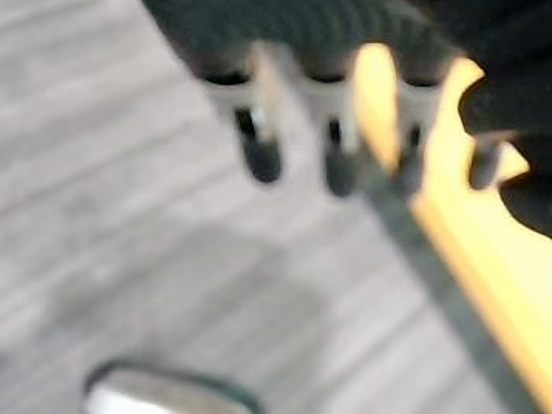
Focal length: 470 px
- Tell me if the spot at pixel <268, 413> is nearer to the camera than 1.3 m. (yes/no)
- Yes
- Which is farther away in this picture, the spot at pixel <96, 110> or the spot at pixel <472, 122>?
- The spot at pixel <96, 110> is further away.
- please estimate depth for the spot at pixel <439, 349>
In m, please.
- About 0.62 m.
